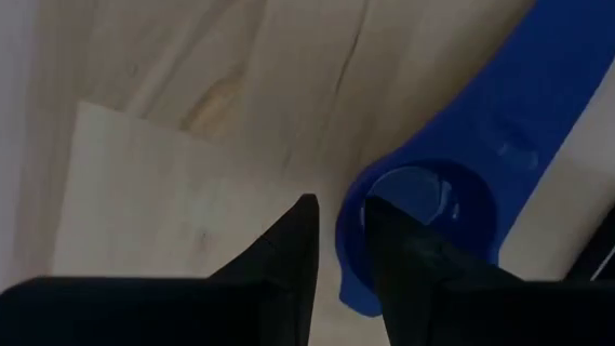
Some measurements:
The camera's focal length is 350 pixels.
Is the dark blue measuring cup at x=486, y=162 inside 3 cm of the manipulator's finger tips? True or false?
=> false
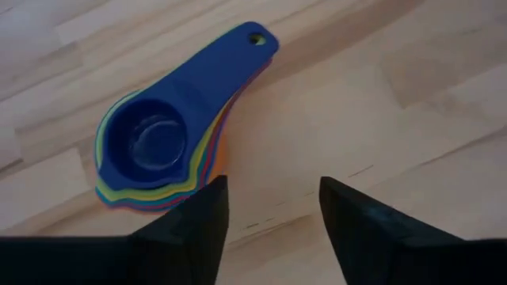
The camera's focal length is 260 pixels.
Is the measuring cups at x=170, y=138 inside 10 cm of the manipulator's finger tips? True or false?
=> true
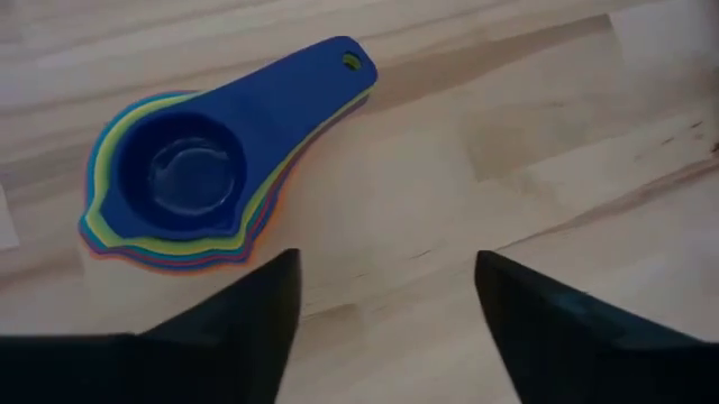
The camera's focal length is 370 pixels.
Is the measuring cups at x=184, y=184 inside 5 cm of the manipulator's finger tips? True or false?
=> false
